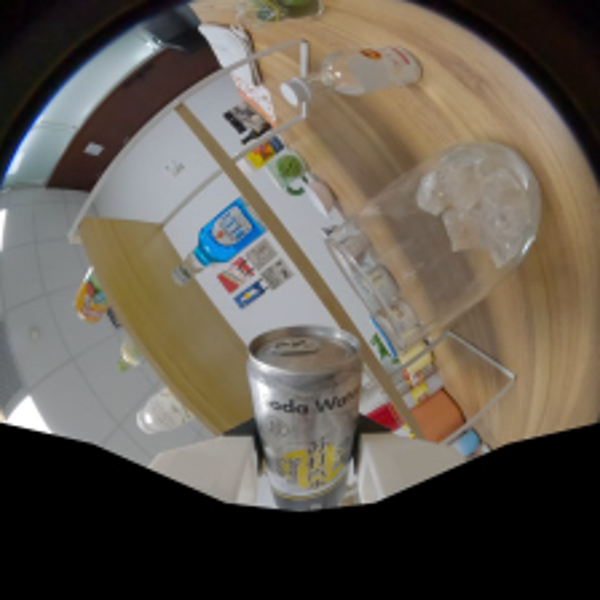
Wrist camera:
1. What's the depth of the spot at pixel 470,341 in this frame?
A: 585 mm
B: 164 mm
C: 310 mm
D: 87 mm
C
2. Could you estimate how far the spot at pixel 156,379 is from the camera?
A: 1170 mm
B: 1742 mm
B
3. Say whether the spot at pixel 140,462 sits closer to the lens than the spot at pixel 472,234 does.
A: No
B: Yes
A
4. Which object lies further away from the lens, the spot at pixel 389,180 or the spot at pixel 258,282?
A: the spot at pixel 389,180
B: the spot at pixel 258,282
B
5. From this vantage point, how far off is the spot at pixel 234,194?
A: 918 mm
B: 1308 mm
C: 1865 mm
C
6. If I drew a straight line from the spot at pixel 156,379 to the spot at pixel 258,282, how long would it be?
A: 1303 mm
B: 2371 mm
A
